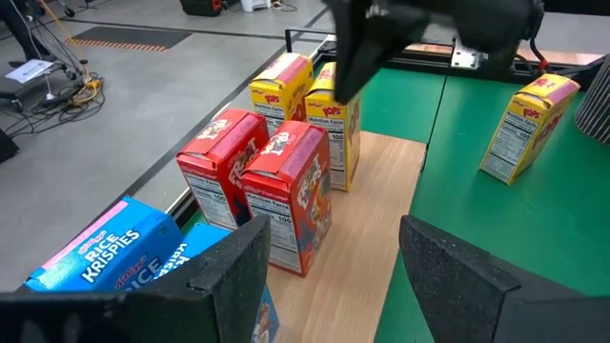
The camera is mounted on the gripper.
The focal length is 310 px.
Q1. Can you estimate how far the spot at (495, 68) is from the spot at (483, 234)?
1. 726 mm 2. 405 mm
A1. 2

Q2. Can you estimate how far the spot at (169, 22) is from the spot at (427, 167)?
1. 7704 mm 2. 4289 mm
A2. 2

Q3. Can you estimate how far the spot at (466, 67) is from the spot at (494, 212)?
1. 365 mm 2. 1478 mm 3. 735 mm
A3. 1

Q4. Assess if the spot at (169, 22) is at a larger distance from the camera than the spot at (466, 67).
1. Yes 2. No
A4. 1

